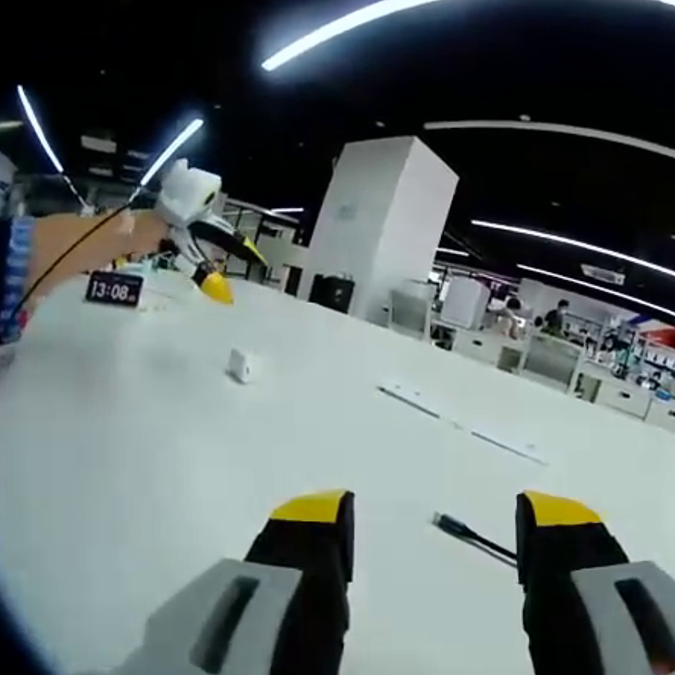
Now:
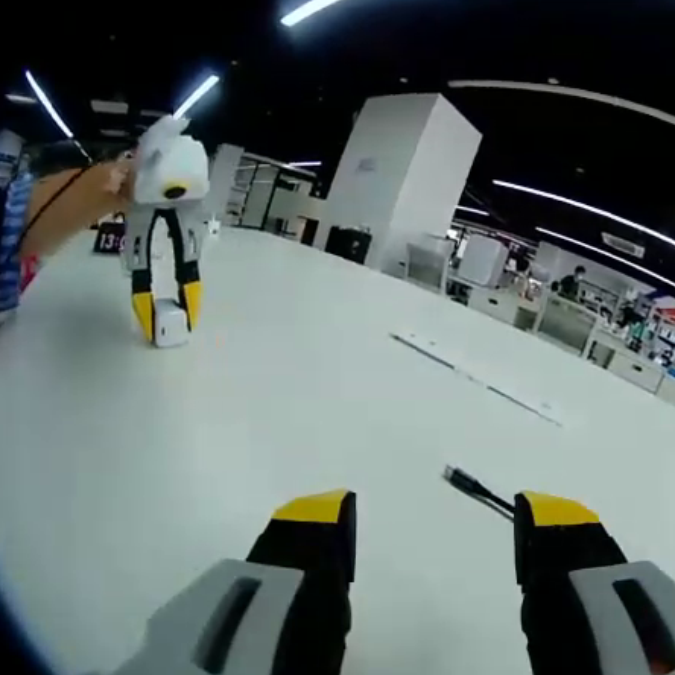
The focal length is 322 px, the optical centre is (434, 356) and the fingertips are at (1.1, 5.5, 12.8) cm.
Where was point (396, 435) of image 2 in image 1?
[386, 486]
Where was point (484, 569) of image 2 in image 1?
[476, 609]
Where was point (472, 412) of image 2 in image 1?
[458, 460]
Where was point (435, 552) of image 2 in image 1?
[428, 592]
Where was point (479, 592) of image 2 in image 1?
[473, 631]
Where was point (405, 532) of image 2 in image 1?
[399, 576]
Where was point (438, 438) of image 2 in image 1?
[426, 486]
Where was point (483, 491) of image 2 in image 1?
[471, 534]
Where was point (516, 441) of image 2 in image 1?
[501, 484]
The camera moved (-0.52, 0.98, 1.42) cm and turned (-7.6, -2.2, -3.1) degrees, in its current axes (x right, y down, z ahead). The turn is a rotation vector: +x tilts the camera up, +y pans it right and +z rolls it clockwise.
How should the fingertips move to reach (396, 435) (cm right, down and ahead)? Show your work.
Match in image 1: (386, 486)
Lens distortion: small
Without the rotation = (386, 486) rotated by (7.6, 2.2, 3.1) degrees = (395, 436)
Parallax in x = 395 - 396 = -1 px, too small to triangulate
Depth ≈ 25.7 cm
Right of the camera ≈ -3.1 cm
Down from the camera ≈ 6.5 cm
From the fingertips = (right, down, depth) - fingertips = (-3.1, 6.5, 25.7) - (1.1, 5.5, 12.8) = (-4.2, 1.0, 12.9) cm
Would closing now pinch that exact spot? no
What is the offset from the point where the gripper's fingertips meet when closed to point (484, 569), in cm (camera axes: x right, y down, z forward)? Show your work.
Match in image 1: (476, 609)
Lens distortion: too large to triangulate
Depth ≈ 15.1 cm
Right of the camera ≈ 2.8 cm
Down from the camera ≈ 12.0 cm
From the fingertips = (right, down, depth) - fingertips = (2.8, 12.0, 15.1) - (1.1, 5.5, 12.8) = (1.7, 6.5, 2.3) cm
Would closing now pinch that exact spot? no
